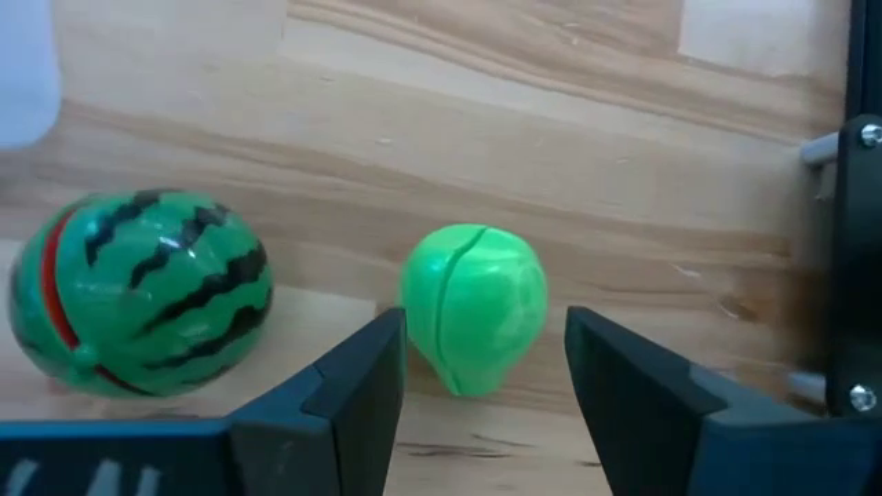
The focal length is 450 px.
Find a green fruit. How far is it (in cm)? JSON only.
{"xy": [476, 310], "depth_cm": 13.1}
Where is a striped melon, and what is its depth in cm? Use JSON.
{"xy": [139, 292], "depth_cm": 11.6}
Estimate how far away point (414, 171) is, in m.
0.181
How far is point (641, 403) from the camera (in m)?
0.072
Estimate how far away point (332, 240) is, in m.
0.173
